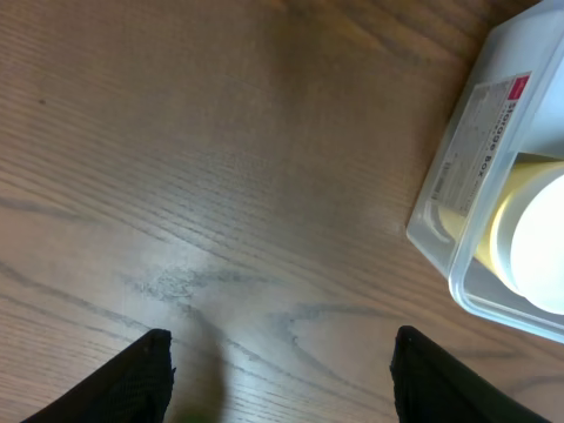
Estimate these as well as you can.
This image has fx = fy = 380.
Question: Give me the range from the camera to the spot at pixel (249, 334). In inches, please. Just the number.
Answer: 12.0

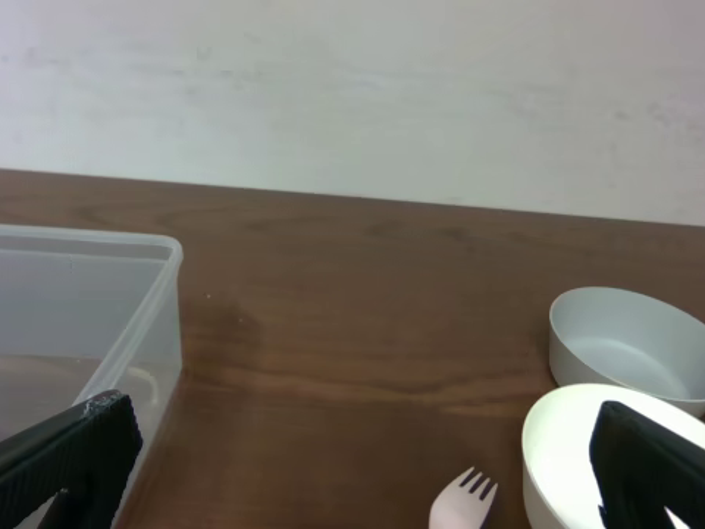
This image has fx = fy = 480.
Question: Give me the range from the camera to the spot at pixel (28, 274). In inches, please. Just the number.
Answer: 12.8

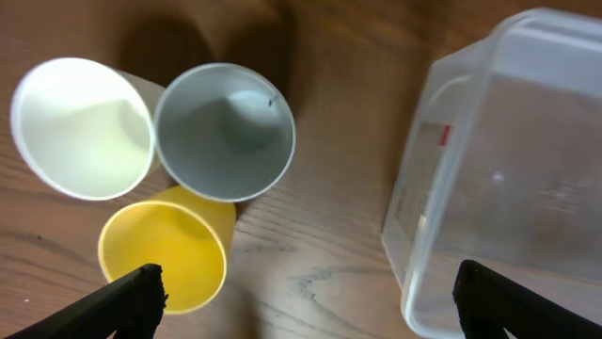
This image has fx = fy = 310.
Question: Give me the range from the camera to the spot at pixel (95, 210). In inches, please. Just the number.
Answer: 10.3

